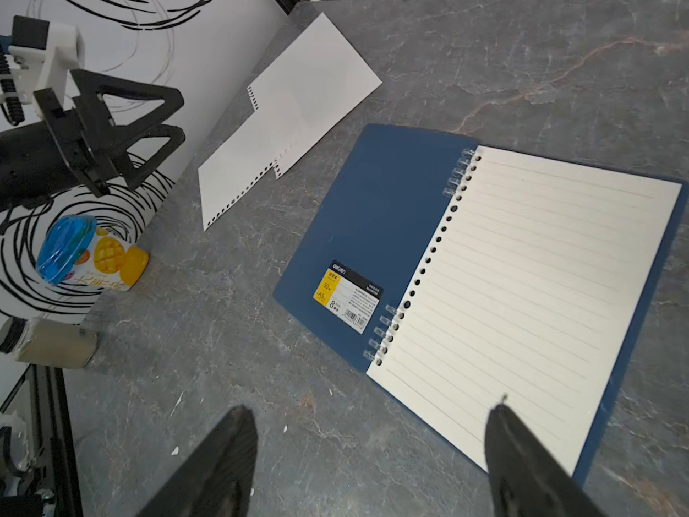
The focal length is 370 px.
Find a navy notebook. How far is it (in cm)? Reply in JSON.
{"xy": [384, 226], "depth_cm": 35.2}
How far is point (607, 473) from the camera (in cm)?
19.9
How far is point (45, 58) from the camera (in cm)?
32.1
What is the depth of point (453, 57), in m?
0.400
